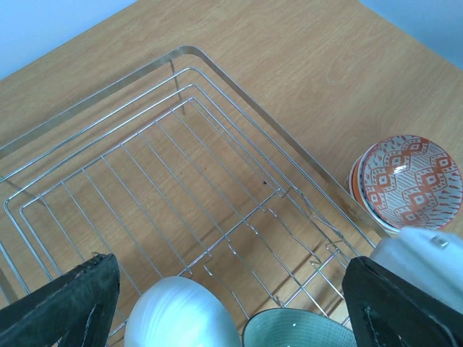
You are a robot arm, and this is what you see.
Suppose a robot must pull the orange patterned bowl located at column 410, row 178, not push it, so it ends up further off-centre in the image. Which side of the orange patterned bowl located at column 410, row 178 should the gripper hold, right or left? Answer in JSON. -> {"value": "right"}
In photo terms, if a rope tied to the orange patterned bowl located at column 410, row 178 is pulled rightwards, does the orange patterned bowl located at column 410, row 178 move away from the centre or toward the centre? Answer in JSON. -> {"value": "away from the centre"}
